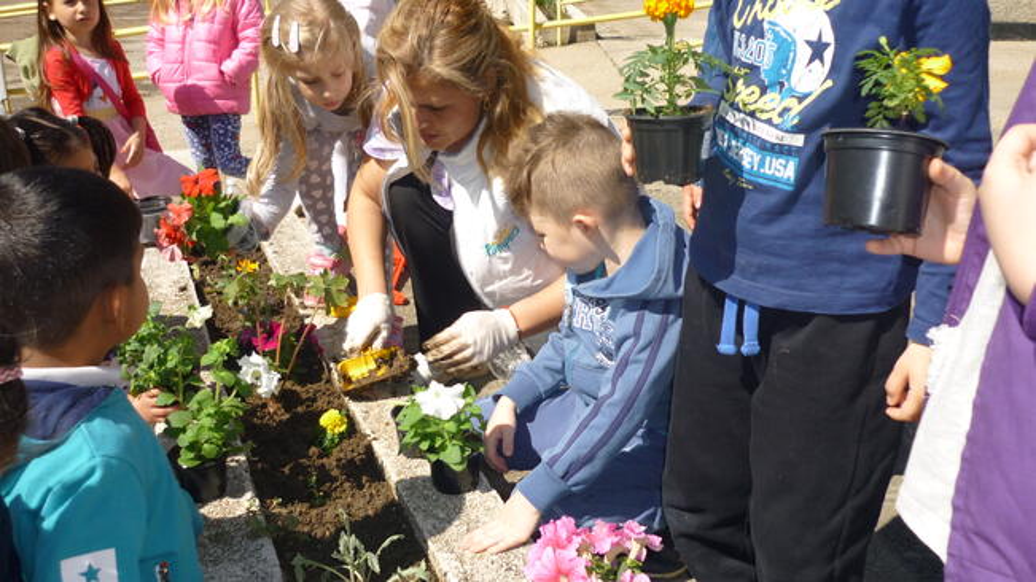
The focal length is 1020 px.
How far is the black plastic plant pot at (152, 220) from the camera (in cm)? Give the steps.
Opposite edges: (154, 196), (154, 245)
Actual span ≈ 18.0 cm
Apparent span = 245 - 196 = 49 px
Depth = focal length * actual span / apparent span = 1020 * 18.0 / 49 = 374.7 cm
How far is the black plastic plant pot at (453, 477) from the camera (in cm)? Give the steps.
Opposite edges: (430, 476), (480, 476)
Actual span ≈ 12.0 cm
Apparent span = 480 - 430 = 50 px
Depth = focal length * actual span / apparent span = 1020 * 12.0 / 50 = 244.8 cm
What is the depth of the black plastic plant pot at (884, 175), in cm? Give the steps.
Opposite edges: (823, 146), (945, 146)
Actual span ≈ 18.2 cm
Apparent span = 945 - 823 = 122 px
Depth = focal length * actual span / apparent span = 1020 * 18.2 / 122 = 152.2 cm
